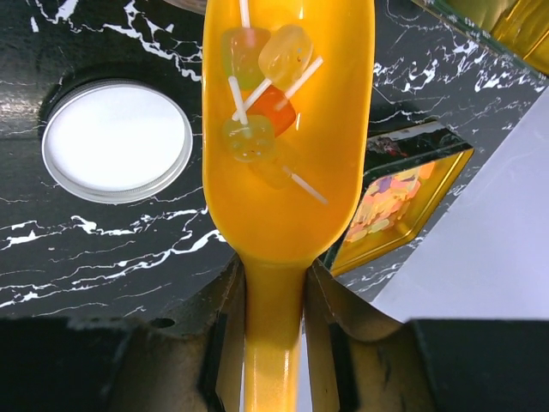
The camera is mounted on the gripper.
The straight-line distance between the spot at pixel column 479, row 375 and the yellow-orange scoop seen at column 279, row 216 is 8.7 centimetres.
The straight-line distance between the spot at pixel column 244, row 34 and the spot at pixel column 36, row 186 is 17.1 centimetres.
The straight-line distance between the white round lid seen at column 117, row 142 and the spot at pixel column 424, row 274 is 69.5 centimetres.
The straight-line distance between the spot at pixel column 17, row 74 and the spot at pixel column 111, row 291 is 20.3 centimetres.
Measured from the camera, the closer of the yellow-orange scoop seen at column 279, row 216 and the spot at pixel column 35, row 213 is the yellow-orange scoop seen at column 279, row 216.
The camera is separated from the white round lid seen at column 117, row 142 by 20.8 centimetres.
